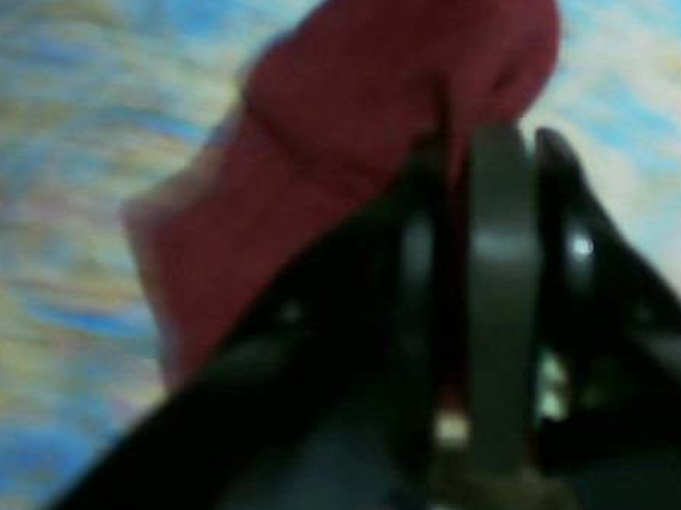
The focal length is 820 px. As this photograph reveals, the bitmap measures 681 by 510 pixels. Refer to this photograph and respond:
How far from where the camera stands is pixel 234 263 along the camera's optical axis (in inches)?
12.59

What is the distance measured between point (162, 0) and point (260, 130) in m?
0.089

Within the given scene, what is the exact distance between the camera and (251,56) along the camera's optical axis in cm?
35.6

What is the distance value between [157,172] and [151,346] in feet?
0.234

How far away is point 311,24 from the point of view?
1.141 ft

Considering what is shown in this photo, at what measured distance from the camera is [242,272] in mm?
317

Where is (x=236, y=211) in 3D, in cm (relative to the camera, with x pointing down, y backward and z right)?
(-1.7, -32.7, -3.8)

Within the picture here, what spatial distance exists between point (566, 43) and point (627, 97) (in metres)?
0.035

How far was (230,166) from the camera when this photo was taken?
336mm

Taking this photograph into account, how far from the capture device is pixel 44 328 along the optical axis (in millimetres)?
342

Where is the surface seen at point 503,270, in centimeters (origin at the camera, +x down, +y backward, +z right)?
(0.2, -9.2, 1.9)

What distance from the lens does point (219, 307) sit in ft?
1.042

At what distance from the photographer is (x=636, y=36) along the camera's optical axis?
0.312m

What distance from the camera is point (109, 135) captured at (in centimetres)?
36.3

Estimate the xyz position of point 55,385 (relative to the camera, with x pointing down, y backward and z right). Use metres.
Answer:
(0.049, -0.333, -0.104)
